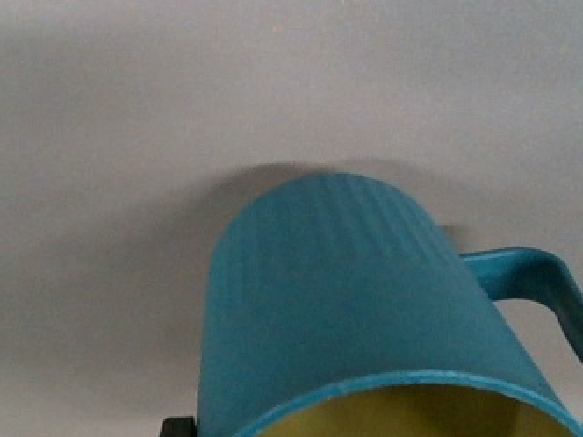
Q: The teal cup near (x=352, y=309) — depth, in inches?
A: about 5.5 in
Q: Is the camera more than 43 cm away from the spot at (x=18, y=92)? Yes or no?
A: no
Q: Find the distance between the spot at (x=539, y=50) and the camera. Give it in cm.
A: about 22.7 cm
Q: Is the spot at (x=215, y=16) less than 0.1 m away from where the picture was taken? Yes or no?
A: no
